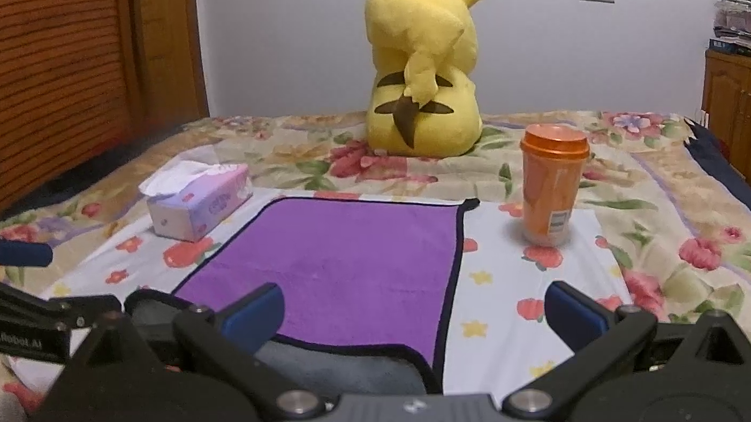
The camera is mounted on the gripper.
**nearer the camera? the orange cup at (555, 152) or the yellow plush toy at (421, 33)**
orange cup

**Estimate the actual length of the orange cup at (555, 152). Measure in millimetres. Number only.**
142

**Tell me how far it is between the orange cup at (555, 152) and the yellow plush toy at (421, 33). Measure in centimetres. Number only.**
39.6

